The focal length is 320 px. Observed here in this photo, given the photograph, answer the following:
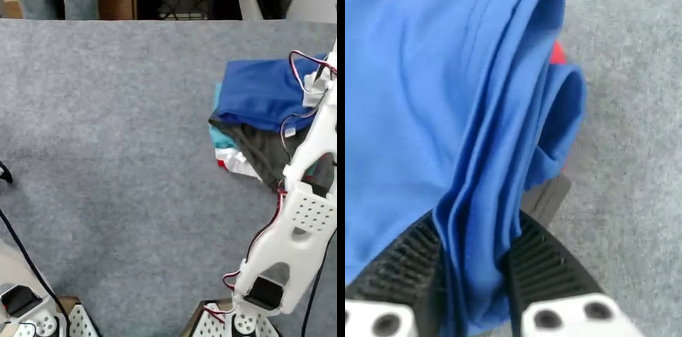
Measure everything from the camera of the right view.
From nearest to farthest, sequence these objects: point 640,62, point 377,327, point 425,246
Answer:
point 377,327
point 425,246
point 640,62

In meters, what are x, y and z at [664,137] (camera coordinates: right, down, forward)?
(0.113, -0.023, 0.247)

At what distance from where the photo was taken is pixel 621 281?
0.832ft

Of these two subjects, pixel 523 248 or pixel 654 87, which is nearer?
pixel 523 248

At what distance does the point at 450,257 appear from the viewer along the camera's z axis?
103mm

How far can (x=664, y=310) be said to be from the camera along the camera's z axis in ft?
0.853

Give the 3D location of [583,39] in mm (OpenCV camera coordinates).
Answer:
(51, -94, 235)

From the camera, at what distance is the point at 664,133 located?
247 mm

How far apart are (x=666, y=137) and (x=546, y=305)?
0.208 metres

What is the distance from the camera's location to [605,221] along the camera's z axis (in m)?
0.248

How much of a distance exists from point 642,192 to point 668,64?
0.097 meters

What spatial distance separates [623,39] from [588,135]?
0.244 feet

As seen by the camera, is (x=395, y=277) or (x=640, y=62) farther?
(x=640, y=62)

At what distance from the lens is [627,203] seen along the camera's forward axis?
249mm

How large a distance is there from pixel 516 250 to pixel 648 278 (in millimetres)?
194

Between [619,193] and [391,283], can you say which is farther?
[619,193]

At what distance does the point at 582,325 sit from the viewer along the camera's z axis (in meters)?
0.073

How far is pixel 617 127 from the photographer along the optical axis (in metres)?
0.243

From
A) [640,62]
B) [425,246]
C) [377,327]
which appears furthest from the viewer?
[640,62]

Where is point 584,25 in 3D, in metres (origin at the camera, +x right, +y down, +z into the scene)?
(0.051, -0.104, 0.234)

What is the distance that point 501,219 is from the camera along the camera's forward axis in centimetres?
10.5

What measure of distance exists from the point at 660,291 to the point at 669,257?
28mm

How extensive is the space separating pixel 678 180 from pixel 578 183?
76 mm
